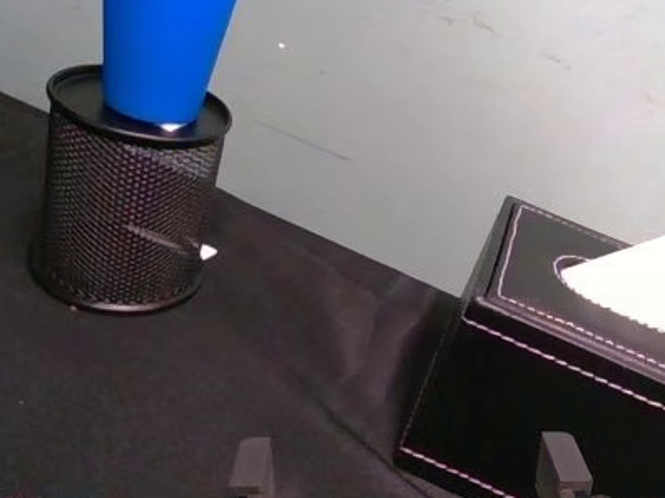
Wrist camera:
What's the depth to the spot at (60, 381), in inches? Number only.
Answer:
11.1
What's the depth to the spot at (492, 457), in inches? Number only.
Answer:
11.0
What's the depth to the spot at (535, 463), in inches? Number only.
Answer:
10.7
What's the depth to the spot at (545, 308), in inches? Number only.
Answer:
10.3
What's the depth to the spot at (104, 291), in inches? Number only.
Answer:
12.6
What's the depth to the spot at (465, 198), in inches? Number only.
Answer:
26.9
